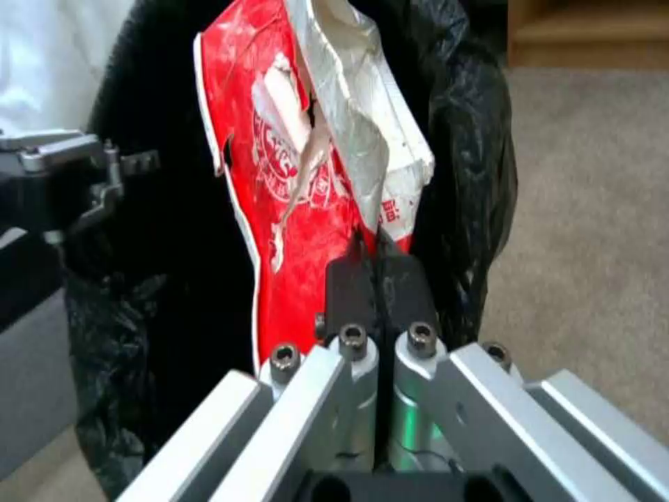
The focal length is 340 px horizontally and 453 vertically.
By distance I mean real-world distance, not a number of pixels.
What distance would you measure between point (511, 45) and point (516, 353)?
78.7cm

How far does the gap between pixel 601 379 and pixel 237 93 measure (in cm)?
45.1

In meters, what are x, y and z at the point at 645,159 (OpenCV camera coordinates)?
(0.536, -0.121, 0.589)

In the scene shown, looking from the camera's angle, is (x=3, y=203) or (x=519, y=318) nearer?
(x=3, y=203)

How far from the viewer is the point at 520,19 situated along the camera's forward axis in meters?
0.932

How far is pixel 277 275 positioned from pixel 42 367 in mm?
590

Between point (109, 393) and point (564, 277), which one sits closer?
point (109, 393)

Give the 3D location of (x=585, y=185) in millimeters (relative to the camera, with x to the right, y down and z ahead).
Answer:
(434, -87, 591)

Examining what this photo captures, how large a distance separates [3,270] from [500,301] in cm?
68.5

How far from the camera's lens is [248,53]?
0.493ft

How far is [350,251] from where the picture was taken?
124mm

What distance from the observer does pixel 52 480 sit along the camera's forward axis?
0.535 metres

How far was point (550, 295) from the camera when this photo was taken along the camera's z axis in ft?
1.563

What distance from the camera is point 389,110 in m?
0.129

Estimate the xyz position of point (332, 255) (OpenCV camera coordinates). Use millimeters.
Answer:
(-2, 1, 130)

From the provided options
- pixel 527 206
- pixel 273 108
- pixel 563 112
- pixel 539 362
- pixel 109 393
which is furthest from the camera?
pixel 563 112

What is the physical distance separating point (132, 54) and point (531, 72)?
3.274 feet

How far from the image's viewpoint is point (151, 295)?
258mm

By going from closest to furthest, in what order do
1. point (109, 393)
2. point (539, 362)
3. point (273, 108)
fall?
1. point (273, 108)
2. point (109, 393)
3. point (539, 362)

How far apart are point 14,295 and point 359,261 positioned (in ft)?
1.895

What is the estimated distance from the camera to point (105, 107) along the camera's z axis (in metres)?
0.223

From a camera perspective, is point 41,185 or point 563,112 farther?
point 563,112

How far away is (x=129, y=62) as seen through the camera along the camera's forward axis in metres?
0.219
